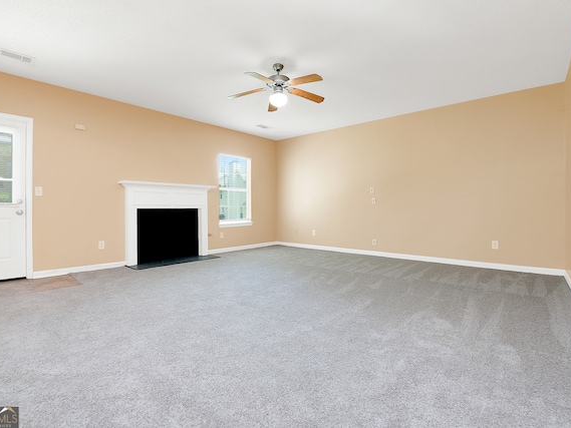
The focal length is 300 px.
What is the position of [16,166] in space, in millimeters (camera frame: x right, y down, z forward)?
(-3464, -607, 3746)

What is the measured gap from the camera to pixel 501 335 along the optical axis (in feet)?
7.14

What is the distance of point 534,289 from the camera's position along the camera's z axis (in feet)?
11.1

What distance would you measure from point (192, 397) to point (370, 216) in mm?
4933

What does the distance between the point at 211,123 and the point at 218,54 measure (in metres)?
2.71

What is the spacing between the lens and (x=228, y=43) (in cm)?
300

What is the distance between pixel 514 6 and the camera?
2527 millimetres

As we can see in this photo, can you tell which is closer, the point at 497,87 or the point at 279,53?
the point at 279,53

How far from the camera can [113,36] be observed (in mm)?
2830

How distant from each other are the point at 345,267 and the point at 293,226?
262 cm

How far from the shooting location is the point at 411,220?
5319 millimetres

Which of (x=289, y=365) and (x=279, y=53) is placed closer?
(x=289, y=365)

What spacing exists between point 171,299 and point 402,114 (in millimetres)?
4775

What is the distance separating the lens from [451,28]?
2810 millimetres

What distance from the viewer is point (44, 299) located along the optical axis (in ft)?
9.59

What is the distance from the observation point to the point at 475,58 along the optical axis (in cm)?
338

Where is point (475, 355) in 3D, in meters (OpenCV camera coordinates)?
(1.16, 0.87, 1.88)

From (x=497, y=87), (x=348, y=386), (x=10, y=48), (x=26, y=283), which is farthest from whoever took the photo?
(x=497, y=87)

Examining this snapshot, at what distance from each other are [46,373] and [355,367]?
1.71m

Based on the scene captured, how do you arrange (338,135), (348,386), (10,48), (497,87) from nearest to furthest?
(348,386)
(10,48)
(497,87)
(338,135)

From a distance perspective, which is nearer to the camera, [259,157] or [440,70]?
[440,70]

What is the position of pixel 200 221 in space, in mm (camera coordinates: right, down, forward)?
(-1627, 133, 5640)

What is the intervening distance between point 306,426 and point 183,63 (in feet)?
11.8
